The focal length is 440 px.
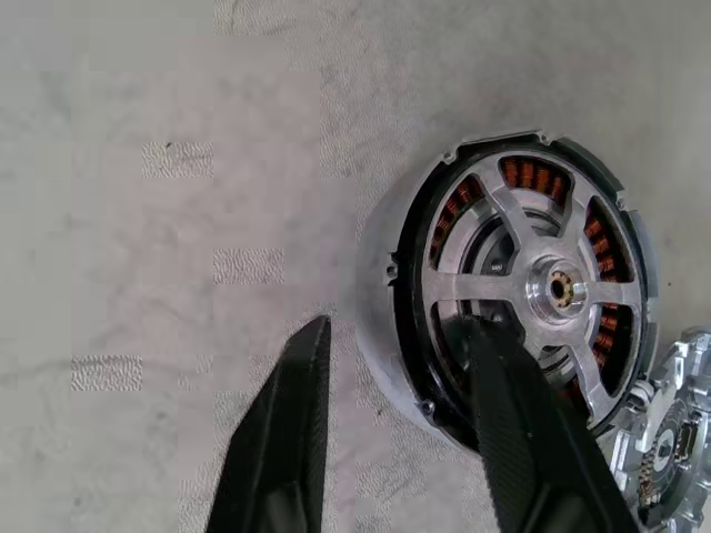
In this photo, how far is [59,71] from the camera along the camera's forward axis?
0.108 metres

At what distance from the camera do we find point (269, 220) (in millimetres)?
123

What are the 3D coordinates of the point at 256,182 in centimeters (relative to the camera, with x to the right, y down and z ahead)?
(-2.6, -2.3, 12.3)

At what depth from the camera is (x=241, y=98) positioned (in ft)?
0.405

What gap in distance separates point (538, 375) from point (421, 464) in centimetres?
7.4

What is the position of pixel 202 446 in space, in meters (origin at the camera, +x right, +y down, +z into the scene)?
(-0.039, 0.048, 0.114)

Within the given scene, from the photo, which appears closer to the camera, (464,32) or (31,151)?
(31,151)

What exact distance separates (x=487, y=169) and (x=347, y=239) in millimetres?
45

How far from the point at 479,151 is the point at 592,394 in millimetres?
67

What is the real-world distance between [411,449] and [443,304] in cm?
5.8

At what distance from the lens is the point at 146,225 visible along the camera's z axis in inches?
4.44

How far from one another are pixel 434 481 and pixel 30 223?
0.133m

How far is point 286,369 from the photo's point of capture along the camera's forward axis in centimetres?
7.9

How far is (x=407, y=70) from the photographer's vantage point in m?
0.143

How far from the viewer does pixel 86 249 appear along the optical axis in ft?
0.353

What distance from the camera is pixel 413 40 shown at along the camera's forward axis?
0.475 feet

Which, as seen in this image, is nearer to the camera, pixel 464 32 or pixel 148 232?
pixel 148 232

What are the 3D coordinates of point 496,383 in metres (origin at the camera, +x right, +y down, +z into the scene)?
(0.026, 0.022, 0.079)

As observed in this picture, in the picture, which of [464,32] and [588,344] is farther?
[464,32]

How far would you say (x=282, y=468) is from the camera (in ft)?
0.200

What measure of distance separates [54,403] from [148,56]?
0.092 metres
